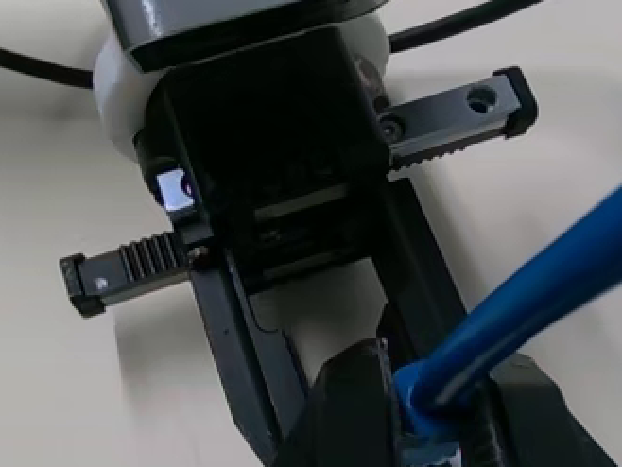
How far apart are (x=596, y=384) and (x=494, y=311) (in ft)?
0.425

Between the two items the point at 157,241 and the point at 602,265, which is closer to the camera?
the point at 602,265

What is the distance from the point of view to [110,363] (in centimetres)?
18.6

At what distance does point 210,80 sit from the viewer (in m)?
0.130

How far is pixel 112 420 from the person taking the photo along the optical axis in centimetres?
17.7

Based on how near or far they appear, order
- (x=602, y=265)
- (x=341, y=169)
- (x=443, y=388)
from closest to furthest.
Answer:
(x=602, y=265), (x=443, y=388), (x=341, y=169)

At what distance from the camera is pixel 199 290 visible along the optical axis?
0.136 m

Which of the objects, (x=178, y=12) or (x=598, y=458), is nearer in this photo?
(x=598, y=458)

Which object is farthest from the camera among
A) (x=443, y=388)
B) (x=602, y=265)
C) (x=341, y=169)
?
(x=341, y=169)

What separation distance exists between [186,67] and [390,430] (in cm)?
7.8

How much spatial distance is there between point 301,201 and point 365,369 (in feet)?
0.186

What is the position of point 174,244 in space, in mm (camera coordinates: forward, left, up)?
(154, 28, -3)

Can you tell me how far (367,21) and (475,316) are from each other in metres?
0.094

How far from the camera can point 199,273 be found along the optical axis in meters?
0.137

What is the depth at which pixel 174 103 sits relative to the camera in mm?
130

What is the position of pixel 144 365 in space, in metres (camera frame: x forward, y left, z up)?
(0.184, 0.041, -0.033)

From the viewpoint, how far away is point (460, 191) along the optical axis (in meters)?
0.210

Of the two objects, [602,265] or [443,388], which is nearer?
[602,265]

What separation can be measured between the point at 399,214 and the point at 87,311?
2.72 inches

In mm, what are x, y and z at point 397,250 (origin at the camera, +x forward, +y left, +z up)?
(137, -16, -3)

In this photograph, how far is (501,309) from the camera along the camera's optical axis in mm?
63

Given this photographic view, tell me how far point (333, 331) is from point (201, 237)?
0.059 metres

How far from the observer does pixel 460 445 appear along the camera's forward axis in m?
0.080
